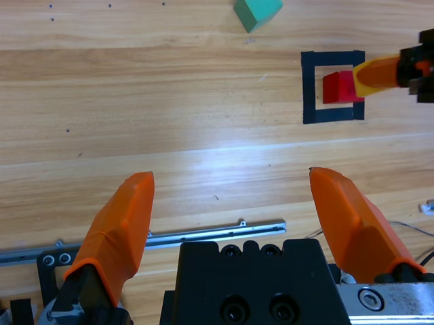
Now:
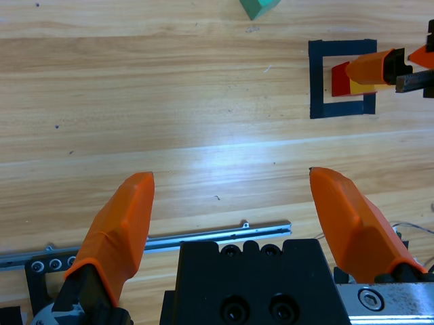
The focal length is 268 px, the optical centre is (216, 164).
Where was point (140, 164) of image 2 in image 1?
[144, 165]
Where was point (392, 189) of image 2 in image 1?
[381, 190]
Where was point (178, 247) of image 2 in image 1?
[179, 244]
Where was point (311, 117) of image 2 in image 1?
[304, 122]
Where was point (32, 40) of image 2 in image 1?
[47, 52]
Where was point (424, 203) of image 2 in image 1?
[412, 204]
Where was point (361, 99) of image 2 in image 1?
[351, 105]
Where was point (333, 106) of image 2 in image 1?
[324, 112]
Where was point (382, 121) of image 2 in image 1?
[371, 126]
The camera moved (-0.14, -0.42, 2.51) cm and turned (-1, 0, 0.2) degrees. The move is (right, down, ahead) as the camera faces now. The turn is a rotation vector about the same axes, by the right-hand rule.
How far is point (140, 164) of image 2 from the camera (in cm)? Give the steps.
Same point in image 1: (144, 165)
Lens distortion: small
With the camera's turn undone = (144, 165) rotated by (1, 0, -0.2) degrees = (144, 161)
Parallax in x = 144 − 140 = 4 px, too small to triangulate
Depth ≈ 33.8 cm
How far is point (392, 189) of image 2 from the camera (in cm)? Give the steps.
Same point in image 1: (381, 190)
Lens distortion: small
With the camera's turn undone = (381, 190) rotated by (1, 0, -0.2) degrees = (381, 185)
Parallax in x = 381 − 392 = -11 px
Pixels from centre = 381 − 216 = 165 px
Depth = (focal length × move right − pixels from centre × move ahead) ÷ parallax = (268 × (-0.14) − 165 × 2.51) ÷ (-11) = (-37.52 − 414.15) ÷ (-11) = -451.67 ÷ (-11) = 41.1 cm
